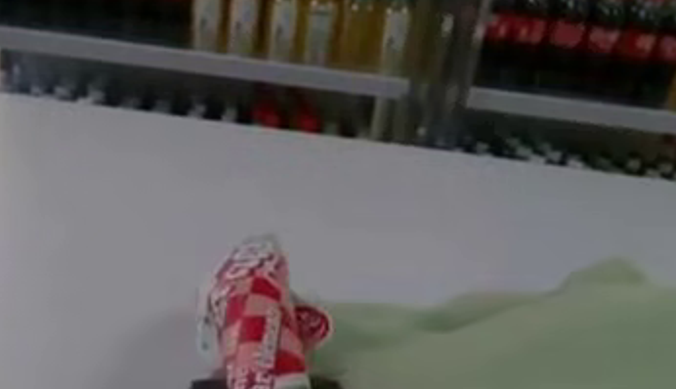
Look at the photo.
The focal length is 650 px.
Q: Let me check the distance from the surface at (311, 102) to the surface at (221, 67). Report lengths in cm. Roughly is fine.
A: 31cm
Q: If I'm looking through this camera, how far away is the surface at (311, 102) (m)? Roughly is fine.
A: 1.49m
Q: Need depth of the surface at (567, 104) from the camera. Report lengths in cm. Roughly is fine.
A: 135cm
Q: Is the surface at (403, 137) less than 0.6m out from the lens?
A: No
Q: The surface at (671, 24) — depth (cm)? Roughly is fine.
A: 137cm
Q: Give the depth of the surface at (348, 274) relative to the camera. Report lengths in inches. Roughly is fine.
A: 14in
